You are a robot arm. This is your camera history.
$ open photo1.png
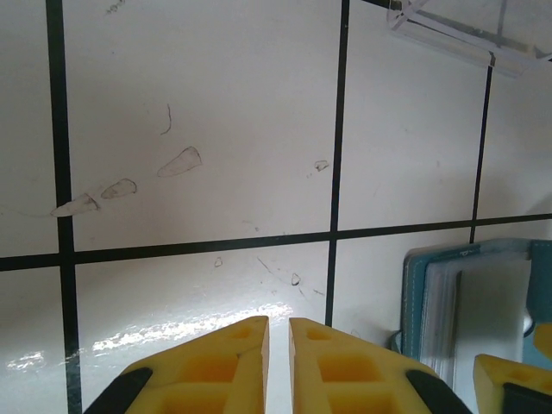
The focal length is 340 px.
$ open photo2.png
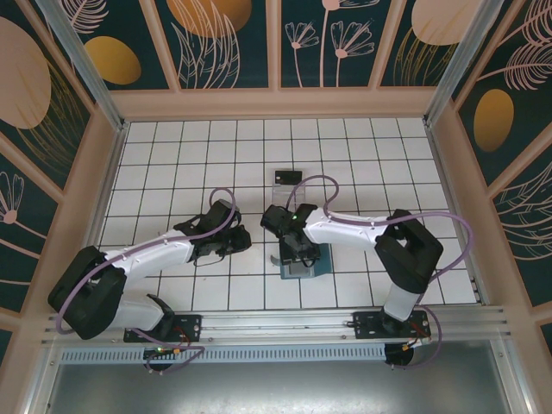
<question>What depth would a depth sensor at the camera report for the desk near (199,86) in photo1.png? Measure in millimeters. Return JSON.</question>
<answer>{"value_mm": 114}</answer>
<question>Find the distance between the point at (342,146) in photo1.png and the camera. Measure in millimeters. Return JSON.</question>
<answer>{"value_mm": 144}</answer>
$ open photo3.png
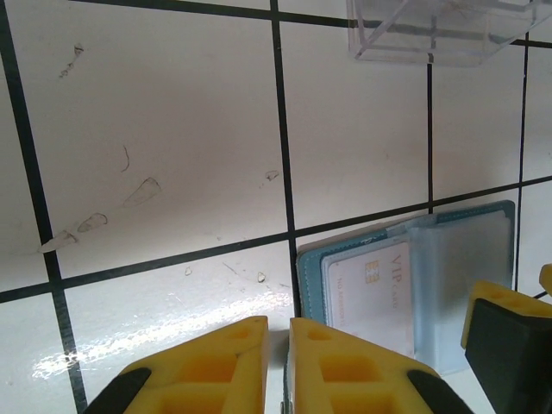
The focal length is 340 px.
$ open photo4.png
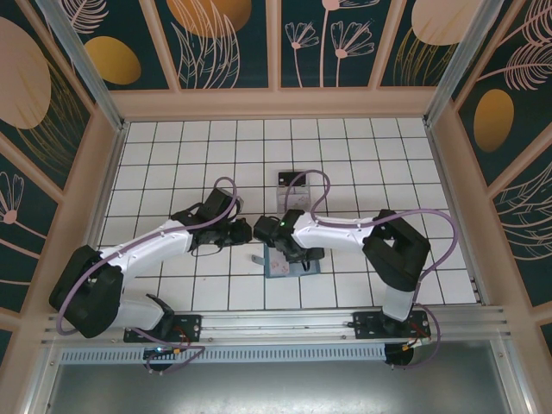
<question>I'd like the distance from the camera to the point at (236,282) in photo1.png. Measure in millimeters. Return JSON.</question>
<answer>{"value_mm": 130}</answer>
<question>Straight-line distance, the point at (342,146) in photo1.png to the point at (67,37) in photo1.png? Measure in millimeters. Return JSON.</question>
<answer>{"value_mm": 102}</answer>
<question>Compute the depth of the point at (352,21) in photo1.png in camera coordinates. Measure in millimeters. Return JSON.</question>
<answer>{"value_mm": 138}</answer>
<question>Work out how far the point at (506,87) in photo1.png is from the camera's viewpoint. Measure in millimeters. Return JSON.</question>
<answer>{"value_mm": 192}</answer>
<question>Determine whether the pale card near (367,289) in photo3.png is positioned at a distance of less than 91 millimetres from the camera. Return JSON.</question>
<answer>{"value": false}</answer>
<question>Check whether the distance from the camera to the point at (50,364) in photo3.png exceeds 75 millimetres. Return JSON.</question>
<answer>{"value": true}</answer>
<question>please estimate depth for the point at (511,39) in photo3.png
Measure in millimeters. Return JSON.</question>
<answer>{"value_mm": 226}</answer>
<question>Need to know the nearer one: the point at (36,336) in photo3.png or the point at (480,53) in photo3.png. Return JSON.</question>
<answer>{"value": "point at (36,336) in photo3.png"}</answer>
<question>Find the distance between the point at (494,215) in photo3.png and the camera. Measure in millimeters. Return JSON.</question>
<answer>{"value_mm": 218}</answer>
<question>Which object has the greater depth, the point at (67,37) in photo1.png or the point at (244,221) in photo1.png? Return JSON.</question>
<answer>{"value": "point at (244,221) in photo1.png"}</answer>
